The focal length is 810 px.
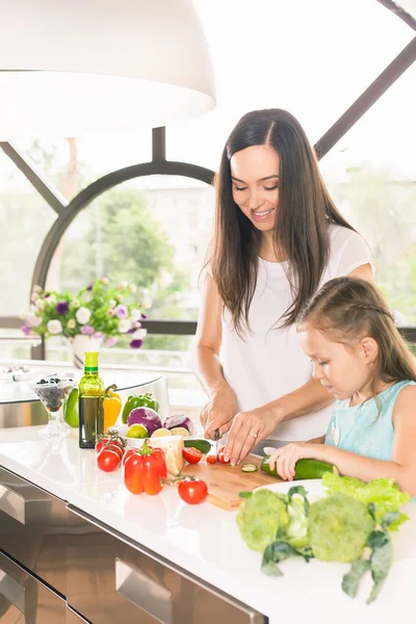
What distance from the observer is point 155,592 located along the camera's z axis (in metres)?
1.45

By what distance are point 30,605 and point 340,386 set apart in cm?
93

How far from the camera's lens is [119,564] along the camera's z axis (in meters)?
1.58

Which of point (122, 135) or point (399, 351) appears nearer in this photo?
point (399, 351)

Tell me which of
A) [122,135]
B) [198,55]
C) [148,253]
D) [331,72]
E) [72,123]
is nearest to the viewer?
[198,55]

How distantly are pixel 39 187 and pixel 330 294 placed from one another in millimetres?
3777

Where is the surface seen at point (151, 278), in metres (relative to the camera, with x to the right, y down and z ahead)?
(-0.54, -0.32, 7.76)

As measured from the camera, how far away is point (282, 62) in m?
5.14

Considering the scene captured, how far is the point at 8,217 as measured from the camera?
6.96 meters

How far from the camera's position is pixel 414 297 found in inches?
209

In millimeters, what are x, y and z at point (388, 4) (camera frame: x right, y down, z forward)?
(949, -1616, 4258)

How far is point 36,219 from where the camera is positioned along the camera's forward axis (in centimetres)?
704

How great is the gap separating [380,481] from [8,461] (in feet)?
3.57

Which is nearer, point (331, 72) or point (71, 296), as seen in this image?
point (71, 296)

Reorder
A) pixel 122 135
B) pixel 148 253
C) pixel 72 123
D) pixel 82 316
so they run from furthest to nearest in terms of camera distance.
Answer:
1. pixel 148 253
2. pixel 122 135
3. pixel 82 316
4. pixel 72 123

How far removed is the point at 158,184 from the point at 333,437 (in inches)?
189

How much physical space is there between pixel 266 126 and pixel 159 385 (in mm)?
1472

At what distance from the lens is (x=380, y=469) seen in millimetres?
1606

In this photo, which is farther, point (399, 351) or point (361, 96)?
point (361, 96)

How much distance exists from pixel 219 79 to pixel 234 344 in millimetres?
3318

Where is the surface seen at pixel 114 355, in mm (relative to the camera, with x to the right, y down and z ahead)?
(-612, 284, 5320)

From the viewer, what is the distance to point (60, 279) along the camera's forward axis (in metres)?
8.19

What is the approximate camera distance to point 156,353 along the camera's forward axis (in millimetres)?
5160
